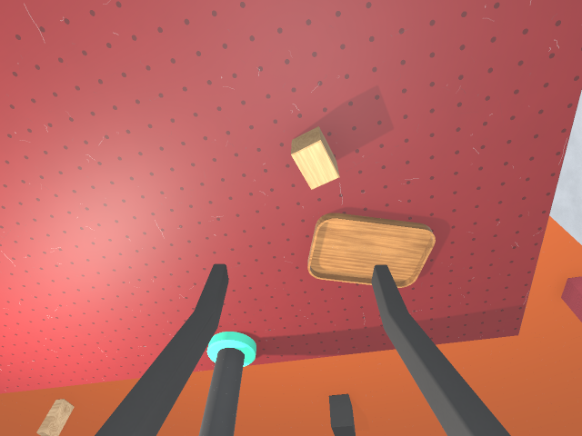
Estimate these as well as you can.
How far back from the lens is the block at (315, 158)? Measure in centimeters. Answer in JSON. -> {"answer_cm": 33.8}
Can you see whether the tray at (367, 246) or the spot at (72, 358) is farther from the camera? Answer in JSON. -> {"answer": "spot at (72, 358)"}
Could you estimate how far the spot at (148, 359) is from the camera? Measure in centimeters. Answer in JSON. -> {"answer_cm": 64.8}
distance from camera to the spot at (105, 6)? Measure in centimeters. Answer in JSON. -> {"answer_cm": 30.1}
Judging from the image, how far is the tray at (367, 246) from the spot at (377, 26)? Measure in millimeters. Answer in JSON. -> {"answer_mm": 270}
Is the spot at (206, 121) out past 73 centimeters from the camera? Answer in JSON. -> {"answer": false}
